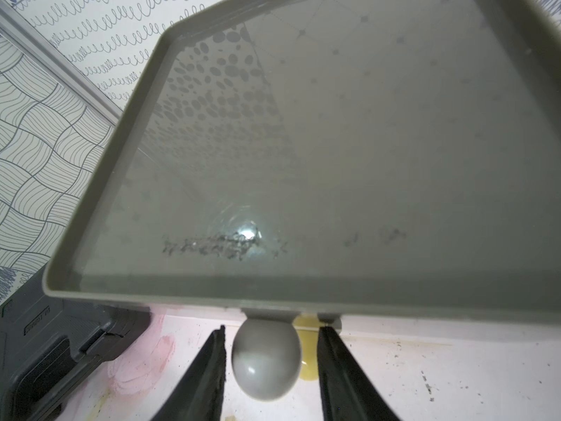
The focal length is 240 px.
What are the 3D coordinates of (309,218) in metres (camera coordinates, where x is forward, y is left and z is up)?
(0.081, -0.010, -0.002)

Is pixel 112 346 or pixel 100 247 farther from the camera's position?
pixel 112 346

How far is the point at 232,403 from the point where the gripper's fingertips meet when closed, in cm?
21.7

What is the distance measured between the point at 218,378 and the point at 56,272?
8.8cm

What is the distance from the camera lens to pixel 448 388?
0.208 m

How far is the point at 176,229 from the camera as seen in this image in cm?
9.8

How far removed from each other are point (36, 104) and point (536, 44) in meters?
0.635

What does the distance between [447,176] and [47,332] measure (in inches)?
17.53

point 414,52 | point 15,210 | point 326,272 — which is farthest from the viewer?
point 15,210

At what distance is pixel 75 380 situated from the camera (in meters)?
0.283

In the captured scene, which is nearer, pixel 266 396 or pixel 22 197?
pixel 266 396

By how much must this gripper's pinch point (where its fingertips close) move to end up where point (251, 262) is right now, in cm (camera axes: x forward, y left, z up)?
(-1.6, 0.6, 3.2)

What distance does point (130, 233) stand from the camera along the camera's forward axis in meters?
0.106

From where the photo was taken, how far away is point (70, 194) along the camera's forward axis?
0.467 metres

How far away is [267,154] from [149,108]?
10.8 cm

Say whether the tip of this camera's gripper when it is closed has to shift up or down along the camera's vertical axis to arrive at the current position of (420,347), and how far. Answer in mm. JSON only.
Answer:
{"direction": "down", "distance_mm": 68}

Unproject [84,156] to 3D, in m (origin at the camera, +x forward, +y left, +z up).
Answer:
(0.483, 0.421, 0.108)

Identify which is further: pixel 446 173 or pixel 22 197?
pixel 22 197

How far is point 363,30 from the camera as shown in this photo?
113 mm

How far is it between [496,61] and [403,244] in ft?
0.234

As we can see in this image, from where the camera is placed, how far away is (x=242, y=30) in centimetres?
15.5

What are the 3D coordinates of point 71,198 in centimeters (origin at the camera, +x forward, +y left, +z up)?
(47.0, 43.6, 2.3)

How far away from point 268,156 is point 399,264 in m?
0.061

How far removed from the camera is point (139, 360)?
1.010ft

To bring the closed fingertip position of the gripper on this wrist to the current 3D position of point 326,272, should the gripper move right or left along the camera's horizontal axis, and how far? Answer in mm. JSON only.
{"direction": "right", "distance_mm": 18}

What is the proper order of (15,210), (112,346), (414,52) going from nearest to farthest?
(414,52) → (112,346) → (15,210)

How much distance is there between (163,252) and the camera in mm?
94
